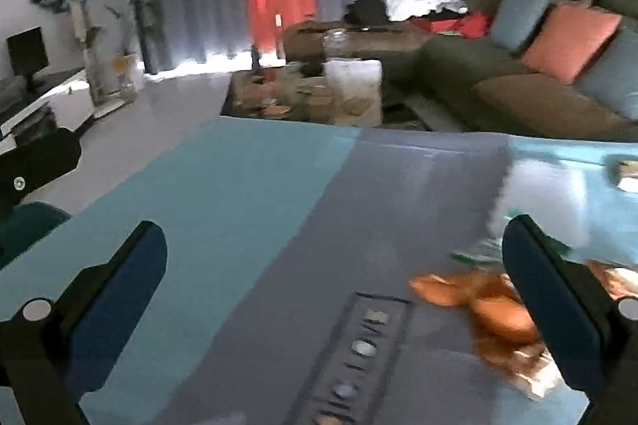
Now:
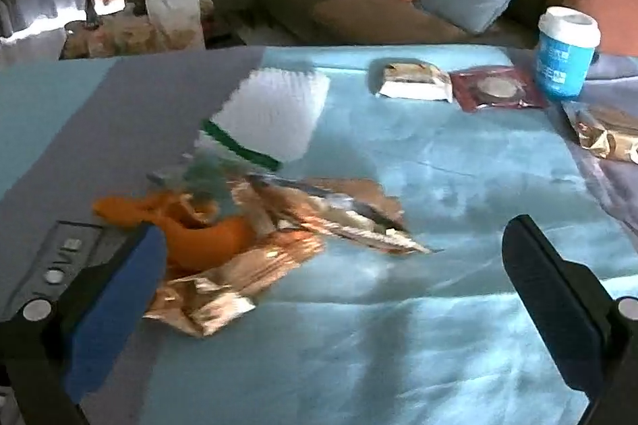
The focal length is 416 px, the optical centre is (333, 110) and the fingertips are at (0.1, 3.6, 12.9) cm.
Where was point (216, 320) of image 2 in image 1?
[549, 386]
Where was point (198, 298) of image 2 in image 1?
[532, 366]
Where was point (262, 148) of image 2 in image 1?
[554, 234]
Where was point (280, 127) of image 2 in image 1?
[557, 215]
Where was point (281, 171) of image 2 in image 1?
[572, 255]
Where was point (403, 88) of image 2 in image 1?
[637, 184]
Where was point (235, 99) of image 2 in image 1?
[510, 186]
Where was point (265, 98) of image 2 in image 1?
[535, 187]
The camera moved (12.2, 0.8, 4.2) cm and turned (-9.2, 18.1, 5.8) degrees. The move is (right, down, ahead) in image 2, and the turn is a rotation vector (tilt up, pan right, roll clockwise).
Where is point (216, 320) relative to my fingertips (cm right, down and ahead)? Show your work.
Match in image 1: (549, 386)
Lens distortion: too large to triangulate
Depth ≈ 16.8 cm
Right of the camera ≈ -5.4 cm
Down from the camera ≈ 9.7 cm
Offset = (right, down, depth) − fingertips = (-5.4, 9.7, 16.8) − (0.1, 3.6, 12.9) = (-5.5, 6.1, 3.9) cm
Between the fingers? no
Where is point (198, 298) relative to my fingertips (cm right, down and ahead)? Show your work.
Match in image 1: (532, 366)
Lens distortion: too large to triangulate
Depth ≈ 16.9 cm
Right of the camera ≈ -6.2 cm
Down from the camera ≈ 8.6 cm
Offset = (right, down, depth) − fingertips = (-6.2, 8.6, 16.9) − (0.1, 3.6, 12.9) = (-6.3, 5.0, 4.0) cm
Between the fingers? no
